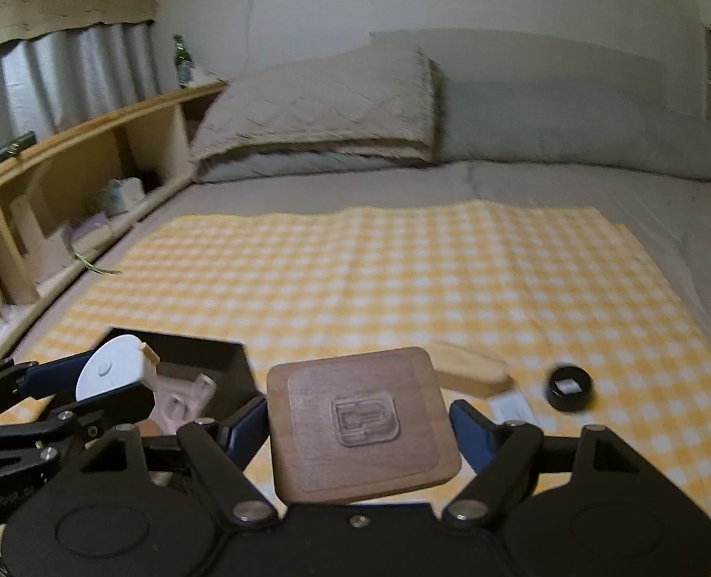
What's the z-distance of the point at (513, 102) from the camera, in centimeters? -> 91.3 cm
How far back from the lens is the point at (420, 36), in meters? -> 1.027 m
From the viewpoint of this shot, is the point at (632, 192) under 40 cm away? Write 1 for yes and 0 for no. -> 0
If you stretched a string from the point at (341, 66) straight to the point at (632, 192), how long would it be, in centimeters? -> 84.7 cm
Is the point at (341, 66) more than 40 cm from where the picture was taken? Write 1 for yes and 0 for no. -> 1
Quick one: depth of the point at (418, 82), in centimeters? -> 87.0 cm
